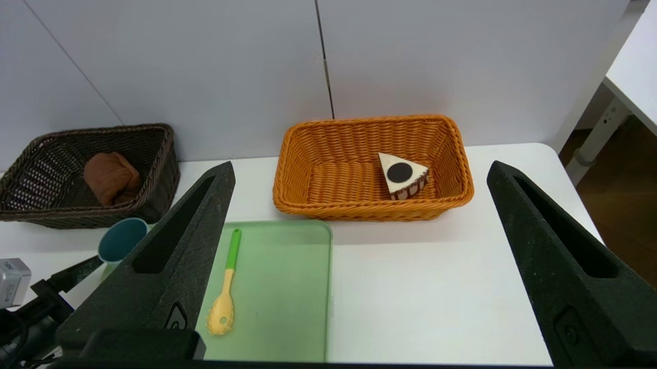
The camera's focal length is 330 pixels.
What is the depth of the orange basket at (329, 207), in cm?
51.0
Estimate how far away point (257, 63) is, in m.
0.523
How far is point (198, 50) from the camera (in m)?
0.508
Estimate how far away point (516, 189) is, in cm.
10.0
